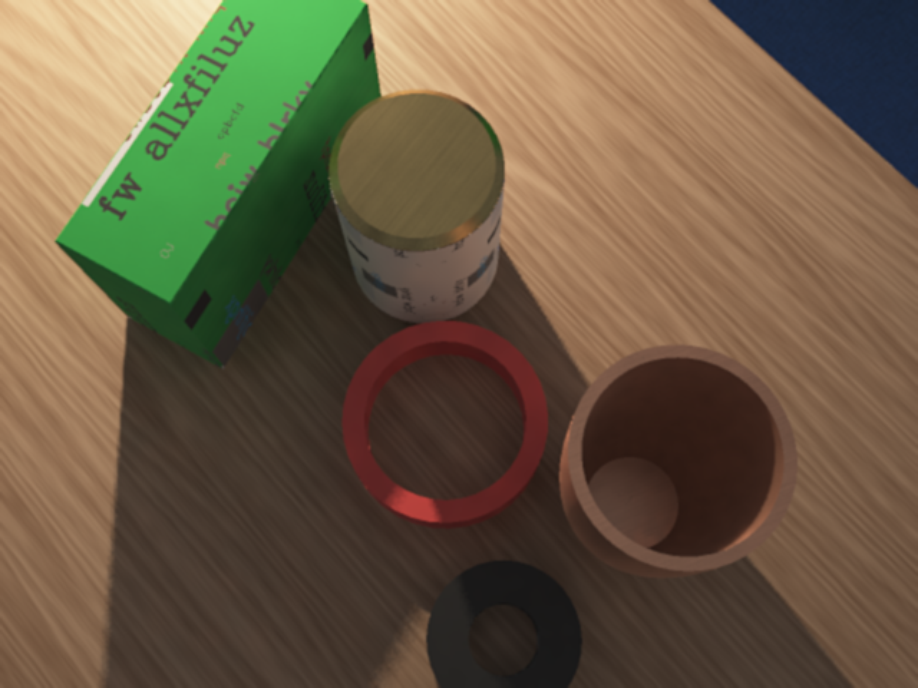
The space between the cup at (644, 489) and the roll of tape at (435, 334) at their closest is 1.5 centimetres.
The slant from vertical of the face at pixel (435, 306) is 0°.
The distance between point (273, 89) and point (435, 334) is 13.6 centimetres.
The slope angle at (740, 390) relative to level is 89°.
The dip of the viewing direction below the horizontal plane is 74°.
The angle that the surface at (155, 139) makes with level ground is 0°.
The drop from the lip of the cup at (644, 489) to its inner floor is 12.8 centimetres.
